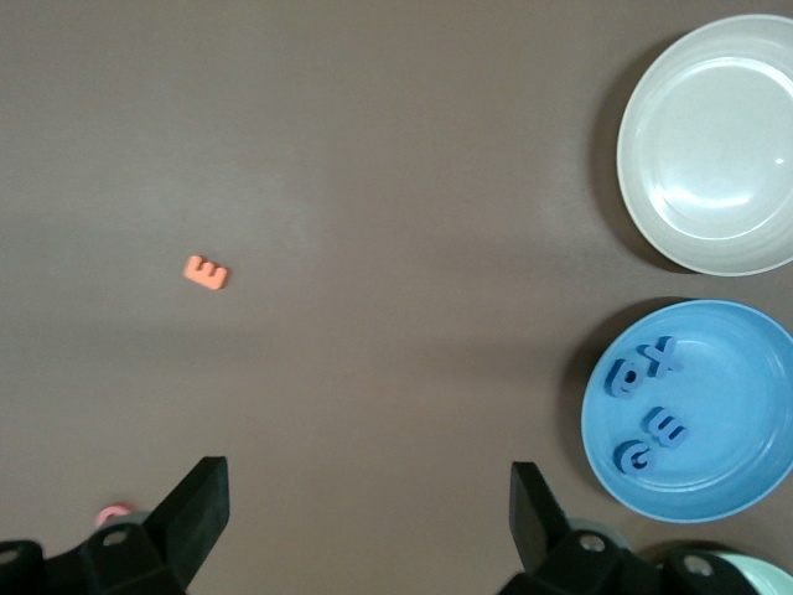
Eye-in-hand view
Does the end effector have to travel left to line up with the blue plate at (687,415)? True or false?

False

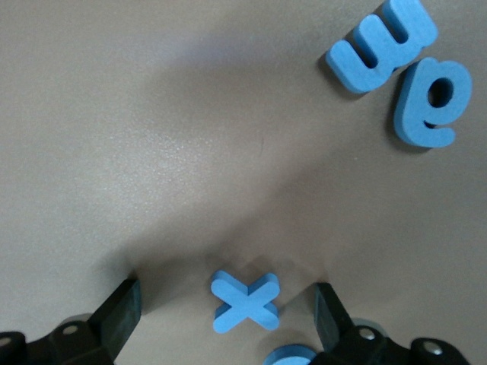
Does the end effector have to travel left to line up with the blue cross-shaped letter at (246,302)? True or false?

False

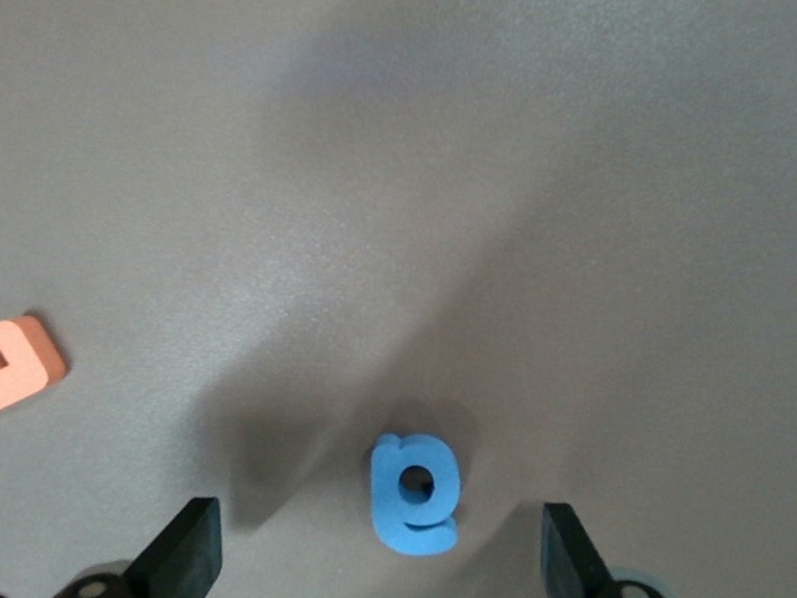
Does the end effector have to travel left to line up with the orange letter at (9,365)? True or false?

True

